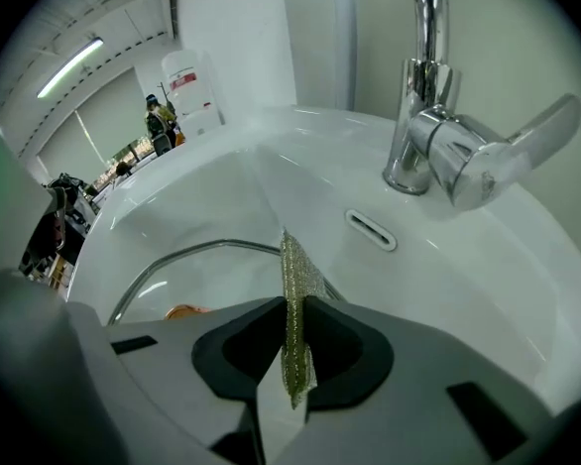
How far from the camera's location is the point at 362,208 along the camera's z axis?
0.401ft

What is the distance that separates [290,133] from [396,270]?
0.259 metres

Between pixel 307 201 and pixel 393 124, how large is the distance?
0.149 metres

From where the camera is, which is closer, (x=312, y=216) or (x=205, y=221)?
(x=312, y=216)

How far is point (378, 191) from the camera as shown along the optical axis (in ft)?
0.403

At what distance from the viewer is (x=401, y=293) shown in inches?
4.50

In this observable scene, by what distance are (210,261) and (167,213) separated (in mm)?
141

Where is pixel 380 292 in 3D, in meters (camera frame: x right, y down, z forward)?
(0.093, 0.064, 0.137)

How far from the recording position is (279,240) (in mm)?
269

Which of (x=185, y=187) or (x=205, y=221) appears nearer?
(x=185, y=187)

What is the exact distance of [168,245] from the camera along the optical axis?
27.6 centimetres

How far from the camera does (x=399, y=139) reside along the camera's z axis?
9.3 cm

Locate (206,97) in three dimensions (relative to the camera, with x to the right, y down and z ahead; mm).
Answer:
(-610, -953, 756)

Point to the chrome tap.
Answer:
(444,139)

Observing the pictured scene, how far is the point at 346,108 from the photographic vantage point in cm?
28.6

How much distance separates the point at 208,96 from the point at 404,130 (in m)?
1.309

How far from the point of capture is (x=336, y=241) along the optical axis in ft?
0.544

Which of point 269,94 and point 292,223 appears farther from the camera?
point 269,94
